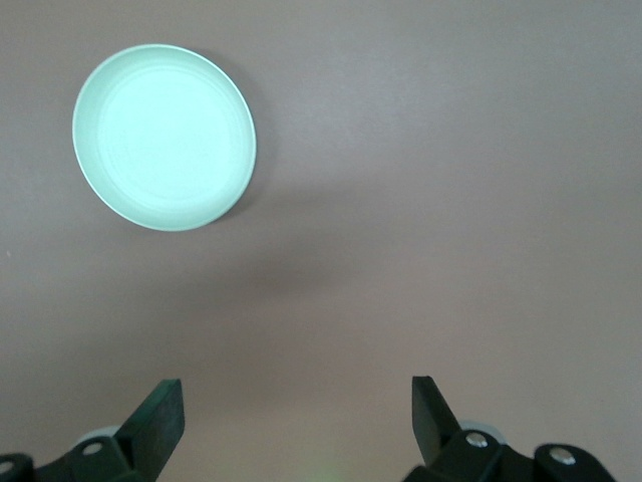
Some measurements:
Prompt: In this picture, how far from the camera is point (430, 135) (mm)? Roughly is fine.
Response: It's about 518 mm away.

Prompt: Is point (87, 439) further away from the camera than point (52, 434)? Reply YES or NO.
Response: NO

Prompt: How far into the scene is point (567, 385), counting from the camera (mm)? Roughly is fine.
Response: That's 619 mm.

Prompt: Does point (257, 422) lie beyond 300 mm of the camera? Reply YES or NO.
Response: YES

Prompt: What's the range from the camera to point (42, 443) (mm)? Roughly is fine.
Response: 608 mm from the camera.

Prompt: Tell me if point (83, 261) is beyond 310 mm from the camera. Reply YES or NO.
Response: YES

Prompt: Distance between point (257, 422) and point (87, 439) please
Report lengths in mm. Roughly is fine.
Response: About 561 mm, straight-line.

